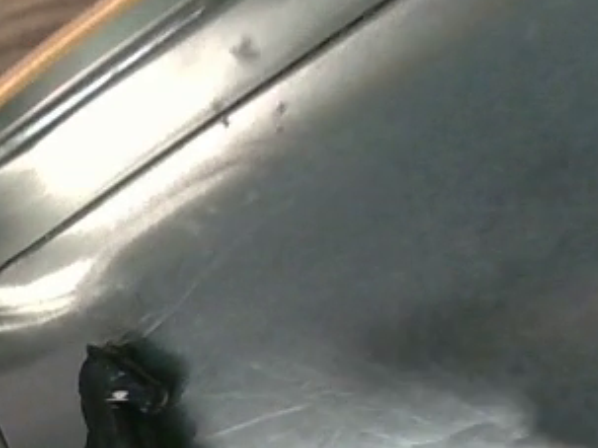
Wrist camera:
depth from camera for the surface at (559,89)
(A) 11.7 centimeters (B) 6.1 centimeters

(A) 11.7 centimeters

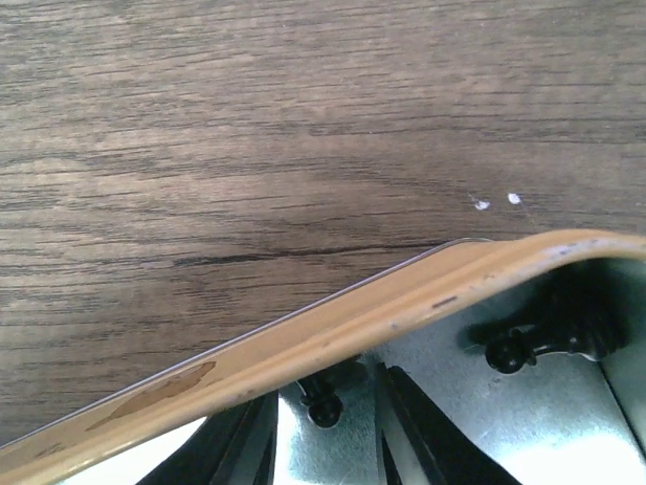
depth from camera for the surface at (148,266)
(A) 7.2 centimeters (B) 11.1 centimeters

(B) 11.1 centimeters

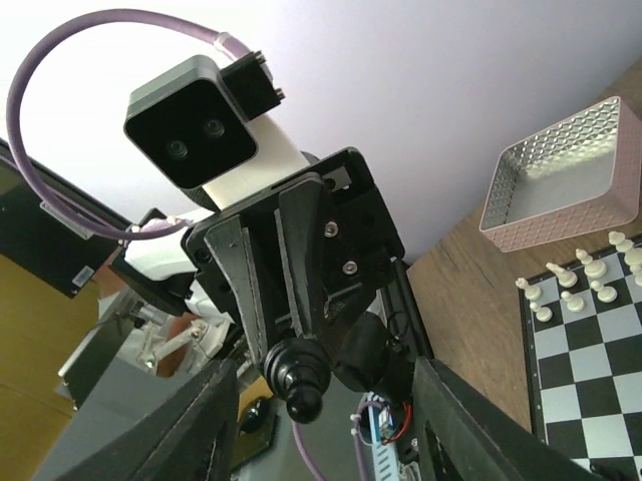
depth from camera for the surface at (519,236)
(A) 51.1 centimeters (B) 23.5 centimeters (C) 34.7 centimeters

(A) 51.1 centimeters

